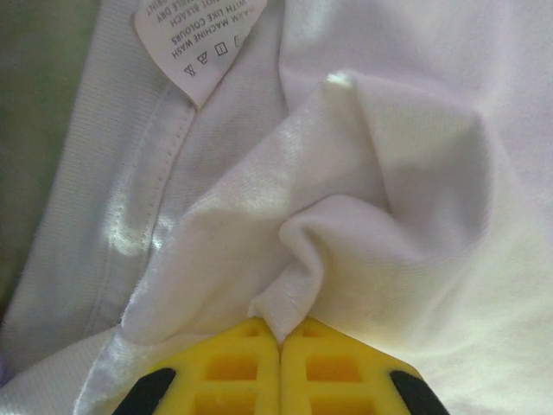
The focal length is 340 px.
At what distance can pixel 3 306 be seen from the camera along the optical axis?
3.42 inches

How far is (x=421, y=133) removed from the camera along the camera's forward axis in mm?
86

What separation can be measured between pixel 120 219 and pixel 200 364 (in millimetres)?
45

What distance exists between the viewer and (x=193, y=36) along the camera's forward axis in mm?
83

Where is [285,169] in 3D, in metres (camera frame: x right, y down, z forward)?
(0.002, -0.009, 0.081)

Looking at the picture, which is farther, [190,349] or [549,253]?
[549,253]

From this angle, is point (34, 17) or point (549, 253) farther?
point (549, 253)

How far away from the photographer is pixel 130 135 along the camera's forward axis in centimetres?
8.5

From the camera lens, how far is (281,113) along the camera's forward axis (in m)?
0.09

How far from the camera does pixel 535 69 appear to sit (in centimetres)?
10.7

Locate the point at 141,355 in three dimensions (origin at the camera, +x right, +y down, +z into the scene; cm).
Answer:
(-3.1, 3.4, 7.8)

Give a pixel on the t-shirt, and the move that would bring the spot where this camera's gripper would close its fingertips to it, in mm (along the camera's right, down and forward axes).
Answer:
(389,216), offset (29, -27, -5)

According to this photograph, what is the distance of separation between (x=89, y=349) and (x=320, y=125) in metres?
0.08

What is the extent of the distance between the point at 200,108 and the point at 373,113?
0.144 feet

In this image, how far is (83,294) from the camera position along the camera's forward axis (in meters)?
0.09

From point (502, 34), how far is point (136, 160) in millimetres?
113

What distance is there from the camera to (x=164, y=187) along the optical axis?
9.1cm
